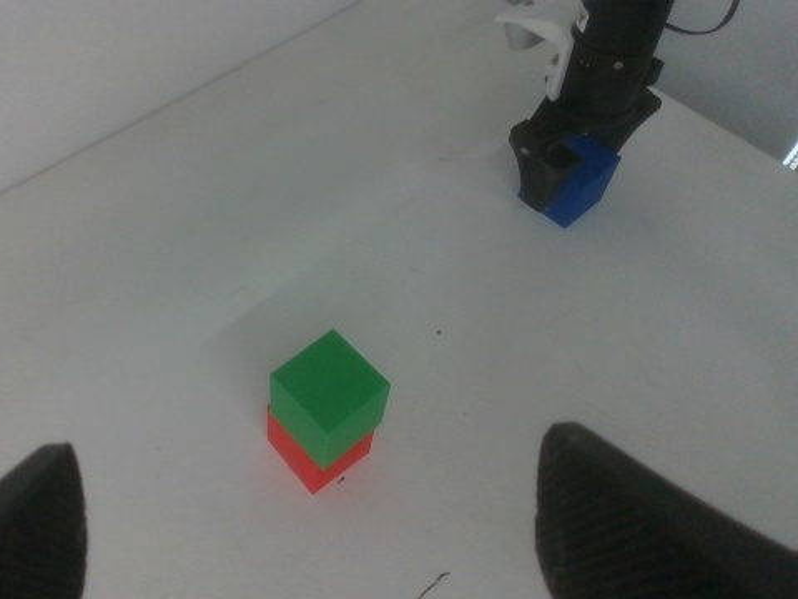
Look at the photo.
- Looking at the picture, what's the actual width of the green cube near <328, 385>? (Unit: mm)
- 62 mm.
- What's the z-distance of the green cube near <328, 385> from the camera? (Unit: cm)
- 42.3 cm.
